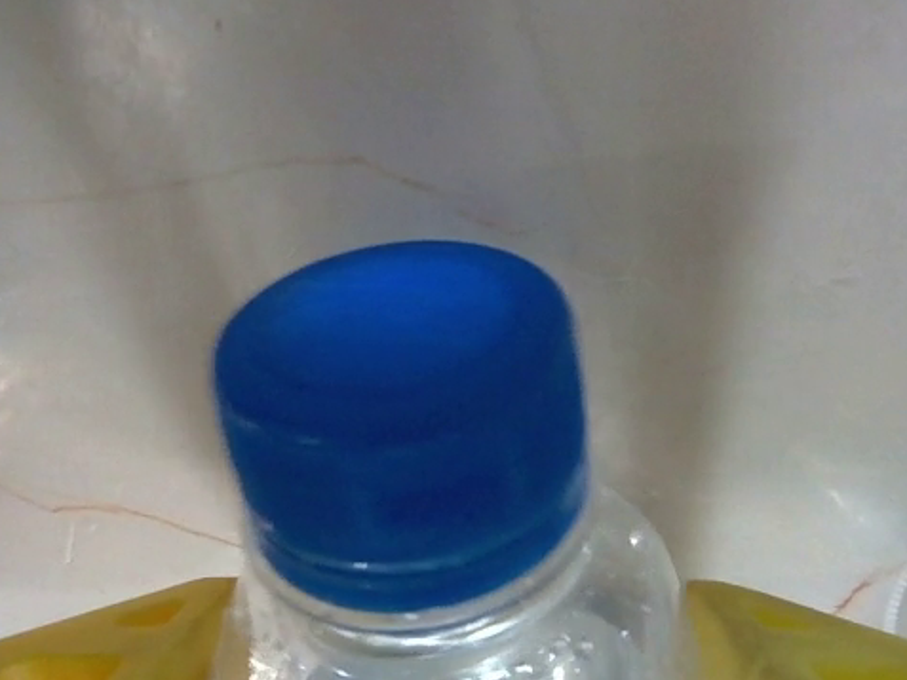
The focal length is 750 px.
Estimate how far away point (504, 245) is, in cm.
8.2
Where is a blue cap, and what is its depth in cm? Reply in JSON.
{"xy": [402, 407], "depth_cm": 8.0}
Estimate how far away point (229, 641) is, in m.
0.087
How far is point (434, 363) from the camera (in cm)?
8.1
